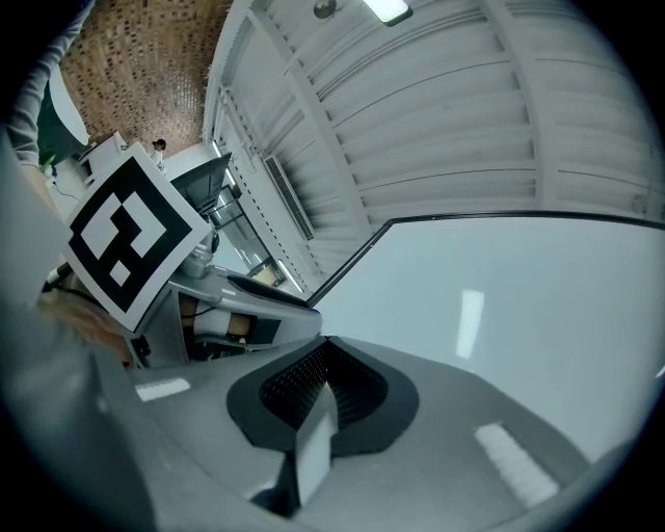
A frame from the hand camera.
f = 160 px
Input: Depth to pixel (287, 255), please. Use meters. No need to be exact. Answer in a sentence.
Output: The distance from the camera to pixel (287, 255) is 4.4m.
Input: Depth to pixel (417, 261), please. Use meters. No need to be exact. Answer in a sentence.
Output: The distance from the camera to pixel (417, 261) is 0.2m.
Input: Depth to pixel (373, 228), please. Use meters. No need to be exact. Answer in a sentence.
Output: The distance from the camera to pixel (373, 228) is 1.9m.
Input: Depth to pixel (275, 167), please. Use meters. No need to be exact. Answer in a sentence.
Output: The distance from the camera to pixel (275, 167) is 2.0m.
Input: Depth to pixel (436, 208), please. Use meters. No need to be exact. Answer in a sentence.
Output: The distance from the camera to pixel (436, 208) is 1.2m.
Input: Depth to pixel (352, 165), please. Use meters. No need to be exact. Answer in a sentence.
Output: The distance from the camera to pixel (352, 165) is 1.5m.
Input: Is pixel (376, 319) out past 0.3m from the camera? (yes/no)
Output: no
